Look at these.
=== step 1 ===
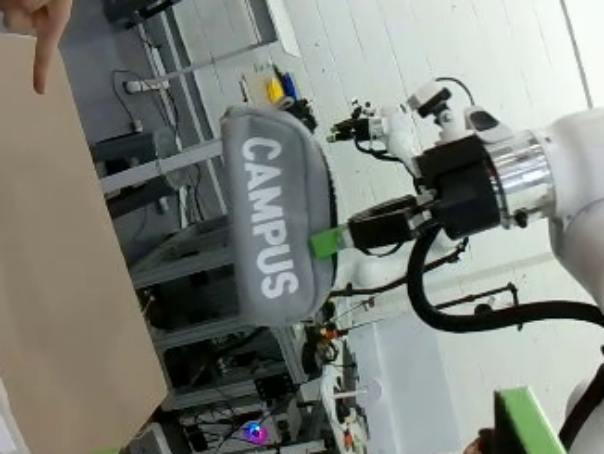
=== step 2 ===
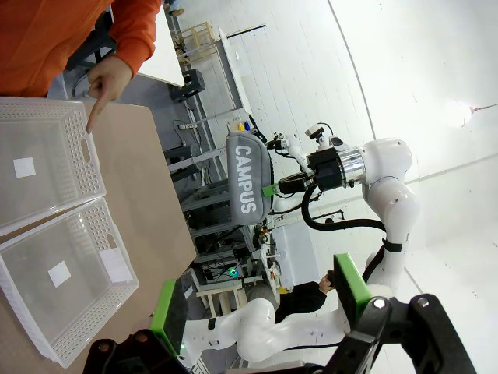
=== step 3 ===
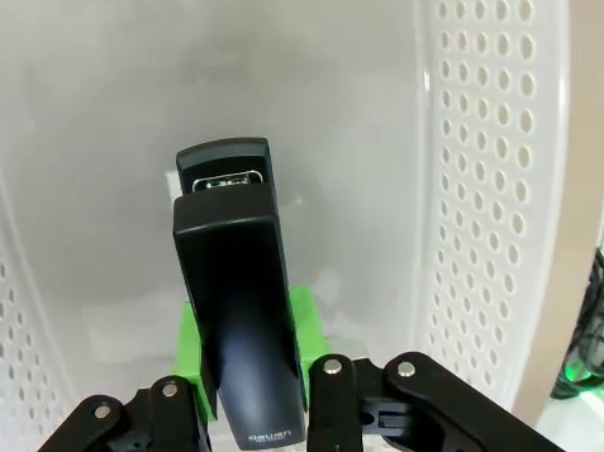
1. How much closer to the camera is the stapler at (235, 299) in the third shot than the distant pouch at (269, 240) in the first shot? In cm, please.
49.5 cm.
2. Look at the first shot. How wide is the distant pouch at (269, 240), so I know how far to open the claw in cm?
Roughly 10.2 cm.
